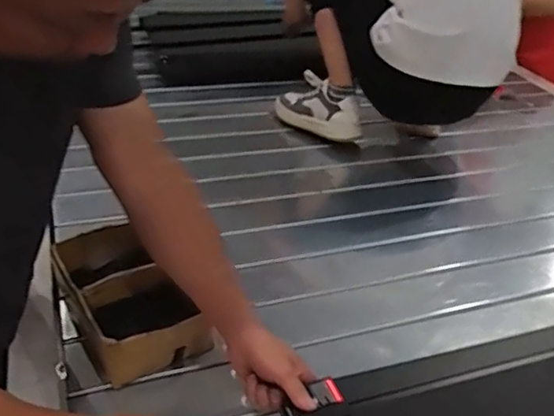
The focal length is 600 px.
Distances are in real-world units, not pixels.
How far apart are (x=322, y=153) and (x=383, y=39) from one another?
33.1cm

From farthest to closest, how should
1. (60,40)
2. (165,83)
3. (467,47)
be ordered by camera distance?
(165,83)
(467,47)
(60,40)

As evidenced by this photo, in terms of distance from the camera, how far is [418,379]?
78.0 cm

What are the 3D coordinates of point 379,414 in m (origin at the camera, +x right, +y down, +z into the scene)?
(0.124, 0.249, 0.719)

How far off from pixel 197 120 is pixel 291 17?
40.9 centimetres

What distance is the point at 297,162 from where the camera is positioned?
1483mm

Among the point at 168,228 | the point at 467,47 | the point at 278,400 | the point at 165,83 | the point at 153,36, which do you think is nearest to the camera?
the point at 278,400

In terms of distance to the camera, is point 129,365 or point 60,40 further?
point 129,365

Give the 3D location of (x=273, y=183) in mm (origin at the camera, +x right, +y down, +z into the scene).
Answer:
(-8, -60, 1446)

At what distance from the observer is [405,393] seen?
0.763m

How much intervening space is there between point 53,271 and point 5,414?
0.426 metres

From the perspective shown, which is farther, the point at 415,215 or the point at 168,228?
the point at 415,215

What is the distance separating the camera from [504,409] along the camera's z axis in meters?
0.742

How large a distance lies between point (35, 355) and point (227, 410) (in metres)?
0.369

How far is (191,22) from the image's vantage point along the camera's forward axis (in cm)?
203.5

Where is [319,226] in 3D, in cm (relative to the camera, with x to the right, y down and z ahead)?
(8.9, 3.9, 126.3)

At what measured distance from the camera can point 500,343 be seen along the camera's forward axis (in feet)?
2.740

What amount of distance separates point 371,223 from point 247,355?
0.606 meters

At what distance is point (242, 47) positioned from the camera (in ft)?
6.492

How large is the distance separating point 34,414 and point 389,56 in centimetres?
105.9

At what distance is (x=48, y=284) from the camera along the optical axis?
0.968m

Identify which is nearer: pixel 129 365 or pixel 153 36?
pixel 129 365

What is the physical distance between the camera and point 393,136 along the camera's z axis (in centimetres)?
159.7
